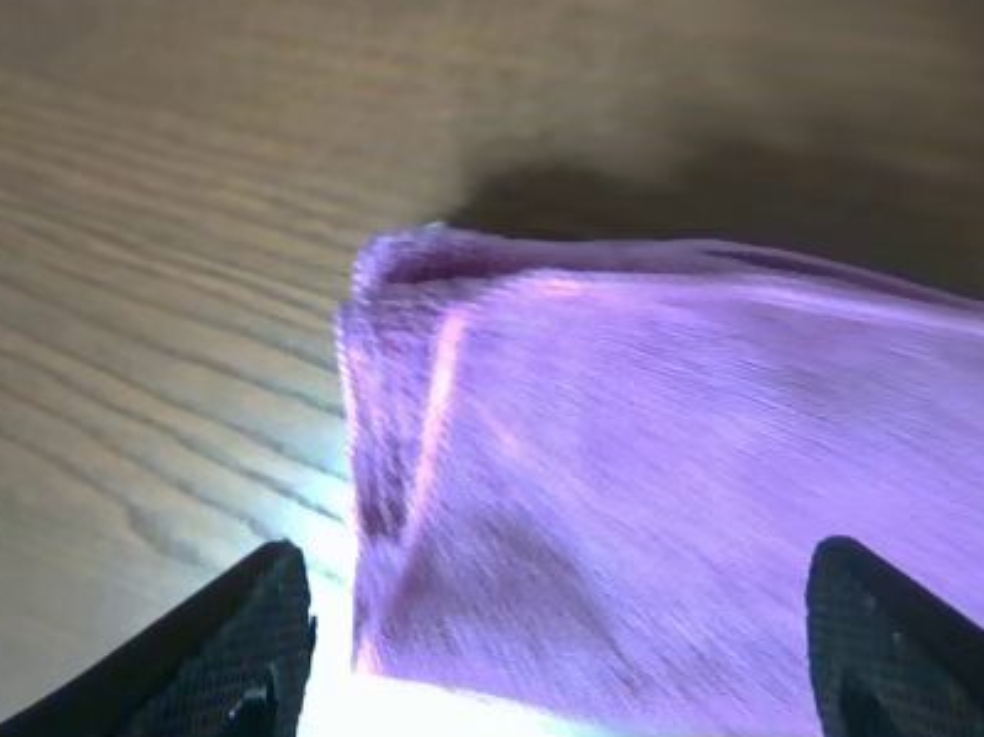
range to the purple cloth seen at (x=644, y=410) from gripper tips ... 6.9 centimeters.
